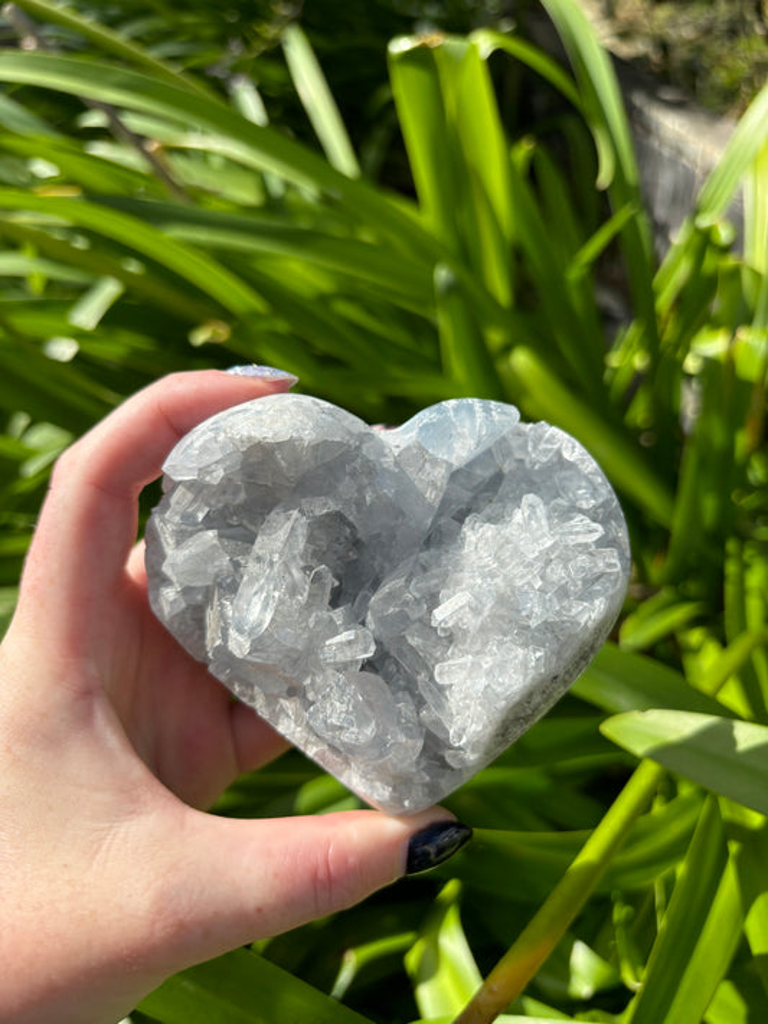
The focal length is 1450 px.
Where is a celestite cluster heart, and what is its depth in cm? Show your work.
Pixel: (389, 581)
Opposite edges: (147, 537), (614, 620)
Apparent size = sqrt((614 - 147)^2 + (620 - 537)^2) = 474 px
Physical size: about 9.5 cm
Depth = focal length * physical size / apparent size = 1450 * 9.5 / 474 = 29.1 cm
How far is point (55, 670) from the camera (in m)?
0.295
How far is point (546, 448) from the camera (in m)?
0.304
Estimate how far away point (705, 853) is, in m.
0.327
